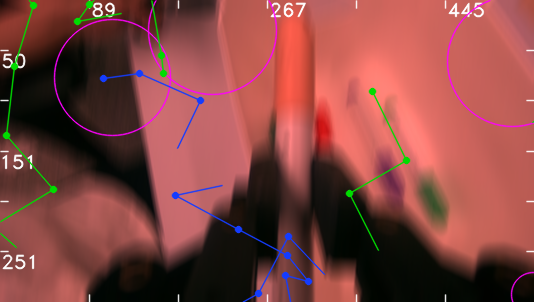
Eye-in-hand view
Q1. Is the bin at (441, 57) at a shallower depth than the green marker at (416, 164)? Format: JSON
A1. {"result": true}

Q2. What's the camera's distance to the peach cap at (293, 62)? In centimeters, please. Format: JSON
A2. {"result_cm": 10.2}

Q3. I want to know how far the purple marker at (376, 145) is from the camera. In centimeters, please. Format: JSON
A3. {"result_cm": 29.0}

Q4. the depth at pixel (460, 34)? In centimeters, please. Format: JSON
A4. {"result_cm": 21.9}

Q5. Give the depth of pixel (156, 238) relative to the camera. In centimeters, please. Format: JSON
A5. {"result_cm": 41.8}

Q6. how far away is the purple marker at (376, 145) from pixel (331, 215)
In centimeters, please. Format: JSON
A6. {"result_cm": 23.7}

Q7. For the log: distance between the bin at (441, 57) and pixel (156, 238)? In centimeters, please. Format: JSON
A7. {"result_cm": 42.9}

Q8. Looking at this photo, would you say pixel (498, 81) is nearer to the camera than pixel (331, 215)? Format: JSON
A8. {"result": false}

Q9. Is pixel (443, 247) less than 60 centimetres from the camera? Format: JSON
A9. {"result": true}

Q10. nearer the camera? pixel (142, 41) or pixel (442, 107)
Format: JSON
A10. {"result": "pixel (442, 107)"}

